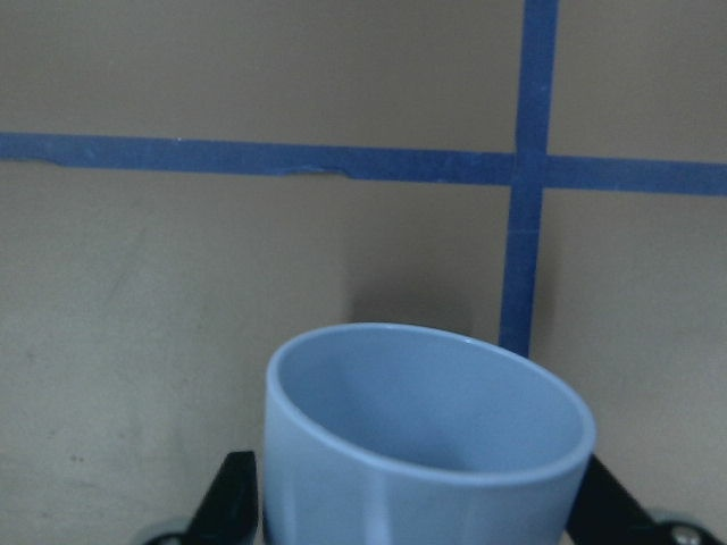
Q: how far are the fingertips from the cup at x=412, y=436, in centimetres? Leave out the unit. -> 0.9
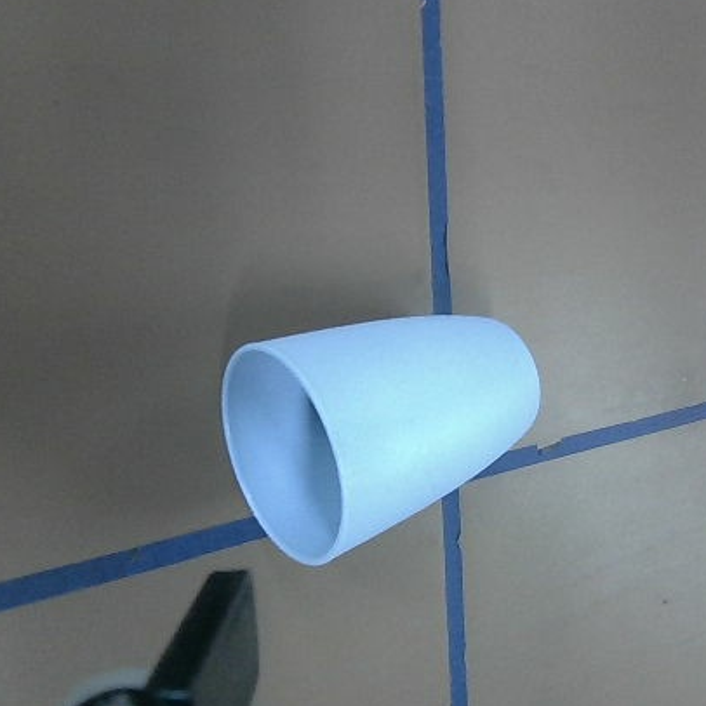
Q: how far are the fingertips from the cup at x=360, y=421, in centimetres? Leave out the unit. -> 11.5
